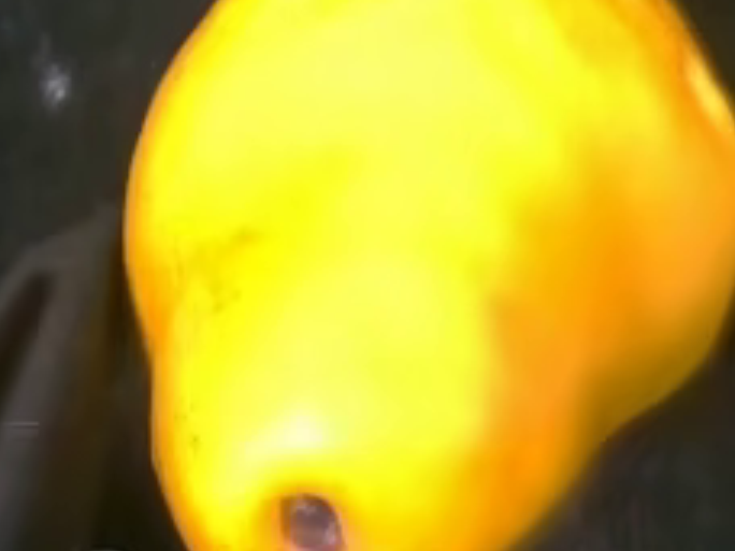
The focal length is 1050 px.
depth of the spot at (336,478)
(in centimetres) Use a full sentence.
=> In camera coordinates, the spot at (336,478) has a depth of 7.7 cm.
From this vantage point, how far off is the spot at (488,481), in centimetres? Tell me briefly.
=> The depth of the spot at (488,481) is 8.0 cm.
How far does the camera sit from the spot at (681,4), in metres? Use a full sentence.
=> Seen from the camera, the spot at (681,4) lies at a depth of 0.138 m.
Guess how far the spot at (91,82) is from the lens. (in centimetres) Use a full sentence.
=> From the lens, the spot at (91,82) is about 14.3 cm away.
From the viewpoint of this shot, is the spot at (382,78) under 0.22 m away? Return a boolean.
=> True
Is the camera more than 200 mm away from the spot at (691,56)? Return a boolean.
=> False
